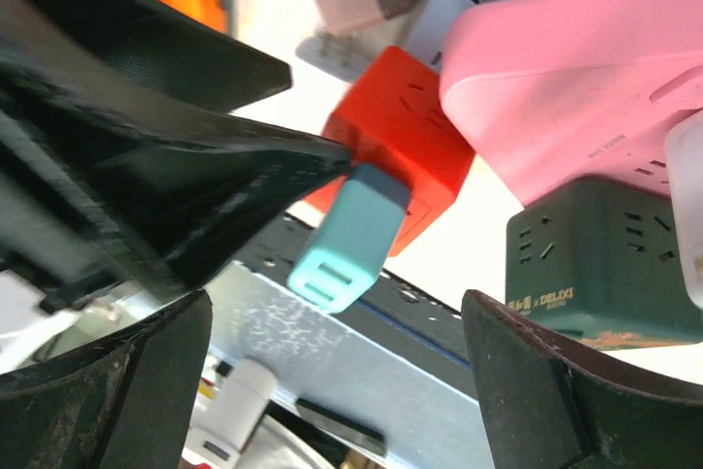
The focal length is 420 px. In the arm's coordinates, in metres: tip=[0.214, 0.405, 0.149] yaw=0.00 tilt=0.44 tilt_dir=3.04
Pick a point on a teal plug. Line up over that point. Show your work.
Teal plug: at (335, 273)
Where the gripper would land: (341, 288)
Gap right in the image: about -0.002 m
Gap up in the image: about 0.008 m
Image right, in the arm's axes = (cos(yaw), sin(yaw)) = (cos(0.00), sin(0.00)) = (1.000, 0.000)
Image up, in the arm's axes = (-sin(yaw), cos(yaw)) = (0.000, 1.000)
Move = gap right * image right + gap up * image up = -0.002 * (1.000, 0.000) + 0.008 * (0.000, 1.000) = (-0.002, 0.008) m
Target = tip + move = (0.214, 0.405) + (-0.002, 0.008) = (0.212, 0.413) m
Distance to move = sqrt((-0.002)^2 + 0.008^2) = 0.008 m
Lined up already (within 0.02 m)? 0.008 < 0.02, so yes
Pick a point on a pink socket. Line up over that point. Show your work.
Pink socket: at (574, 75)
Where the gripper would land: (341, 288)
Gap right in the image: about 0.050 m
Gap up in the image: about 0.066 m
Image right, in the arm's axes = (cos(yaw), sin(yaw)) = (cos(0.00), sin(0.00)) = (1.000, 0.000)
Image up, in the arm's axes = (-sin(yaw), cos(yaw)) = (0.000, 1.000)
Move = gap right * image right + gap up * image up = 0.050 * (1.000, 0.000) + 0.066 * (0.000, 1.000) = (0.050, 0.066) m
Target = tip + move = (0.214, 0.405) + (0.050, 0.066) = (0.264, 0.471) m
Distance to move = sqrt(0.050^2 + 0.066^2) = 0.083 m
Lined up already (within 0.02 m)? 0.083 >= 0.02, so no
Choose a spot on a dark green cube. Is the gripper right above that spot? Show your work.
Dark green cube: at (594, 269)
Where the gripper would land: (341, 288)
Gap right in the image: about 0.080 m
Gap up in the image: about 0.006 m
Image right, in the arm's axes = (cos(yaw), sin(yaw)) = (cos(0.00), sin(0.00)) = (1.000, 0.000)
Image up, in the arm's axes = (-sin(yaw), cos(yaw)) = (0.000, 1.000)
Move = gap right * image right + gap up * image up = 0.080 * (1.000, 0.000) + 0.006 * (0.000, 1.000) = (0.080, 0.006) m
Target = tip + move = (0.214, 0.405) + (0.080, 0.006) = (0.294, 0.411) m
Distance to move = sqrt(0.080^2 + 0.006^2) = 0.080 m
Lined up (within 0.02 m)? 0.080 >= 0.02, so no
